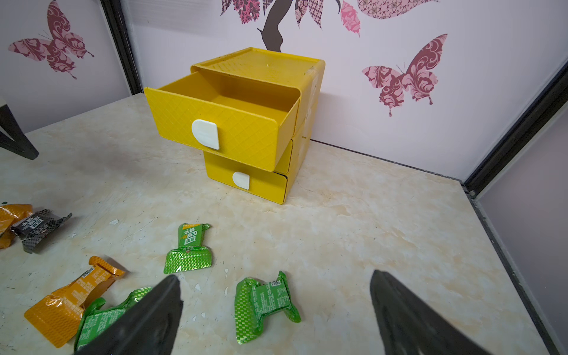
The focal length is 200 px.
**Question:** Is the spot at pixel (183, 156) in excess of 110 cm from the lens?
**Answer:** No.

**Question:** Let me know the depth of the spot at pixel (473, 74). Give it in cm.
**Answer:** 46.1

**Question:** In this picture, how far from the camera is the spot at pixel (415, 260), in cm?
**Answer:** 35.1

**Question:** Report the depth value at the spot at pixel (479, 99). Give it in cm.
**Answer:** 48.0

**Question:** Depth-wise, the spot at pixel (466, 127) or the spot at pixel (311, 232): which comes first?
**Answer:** spot at pixel (311, 232)

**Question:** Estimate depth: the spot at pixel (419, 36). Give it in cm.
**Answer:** 46.2

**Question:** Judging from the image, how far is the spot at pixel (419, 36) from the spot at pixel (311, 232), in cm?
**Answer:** 48.9

